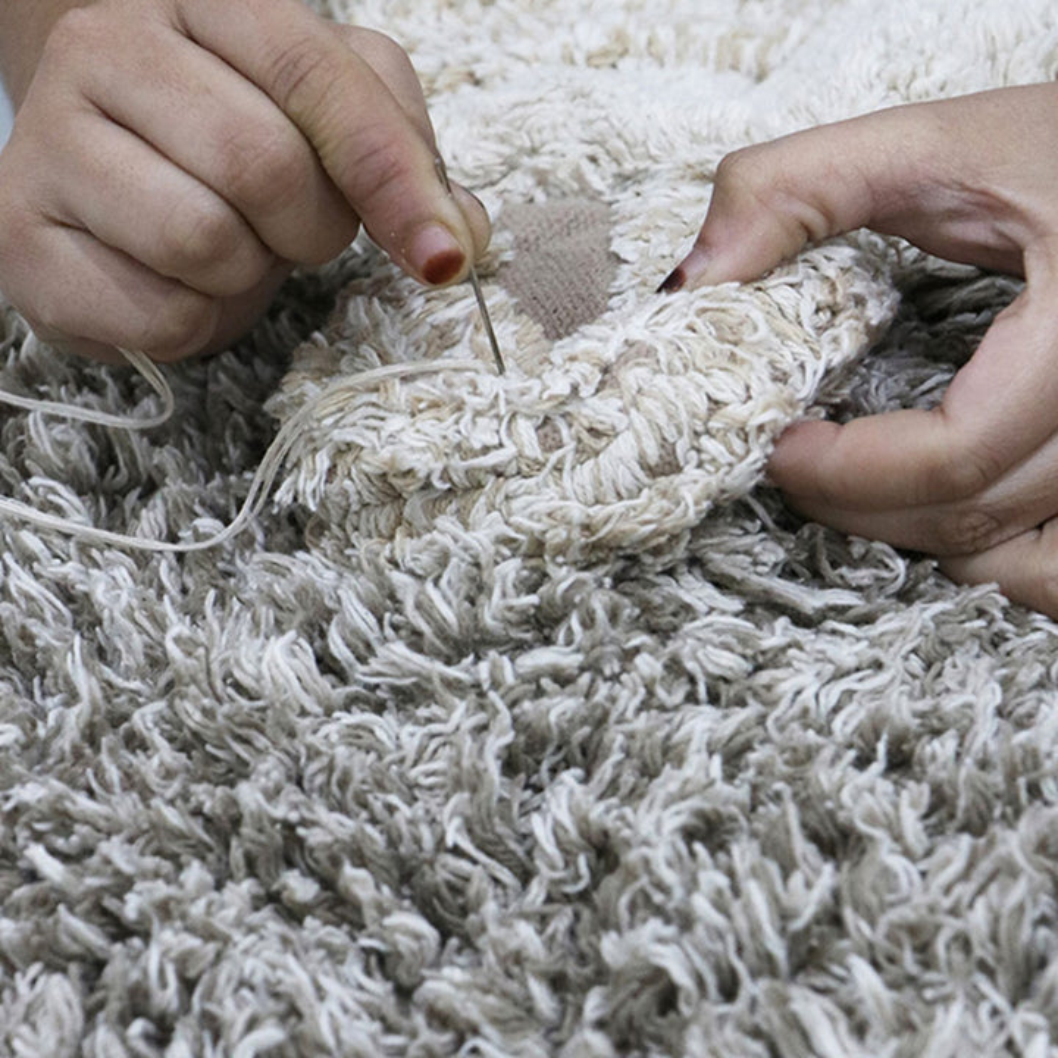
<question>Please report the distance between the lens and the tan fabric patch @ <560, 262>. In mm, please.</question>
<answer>400 mm.</answer>
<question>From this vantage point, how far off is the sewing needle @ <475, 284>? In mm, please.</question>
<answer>373 mm.</answer>
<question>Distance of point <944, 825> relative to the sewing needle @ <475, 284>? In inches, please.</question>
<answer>5 in.</answer>
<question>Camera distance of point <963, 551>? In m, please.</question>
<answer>0.37 m.</answer>
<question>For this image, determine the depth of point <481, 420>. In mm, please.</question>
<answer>360 mm.</answer>
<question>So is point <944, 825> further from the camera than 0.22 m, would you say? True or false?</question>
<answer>True.</answer>
